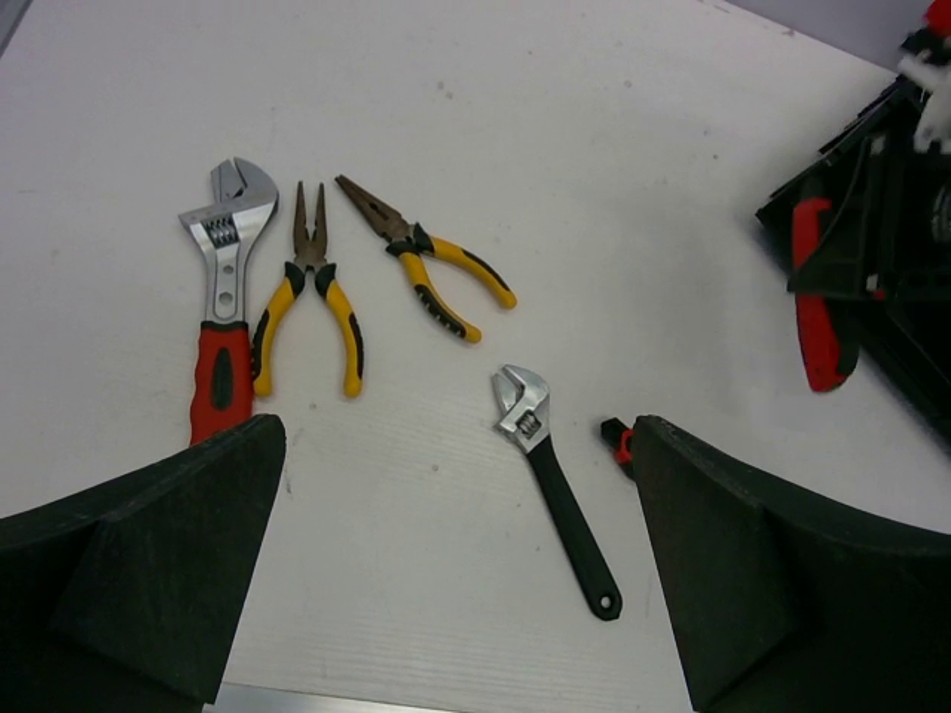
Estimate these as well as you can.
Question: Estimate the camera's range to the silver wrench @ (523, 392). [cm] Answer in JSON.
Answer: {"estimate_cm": 41.8}

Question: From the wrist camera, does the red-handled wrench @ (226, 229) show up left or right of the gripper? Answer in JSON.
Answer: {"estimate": "left"}

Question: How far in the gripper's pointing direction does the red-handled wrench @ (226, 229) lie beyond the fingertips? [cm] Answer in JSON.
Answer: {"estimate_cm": 23.9}

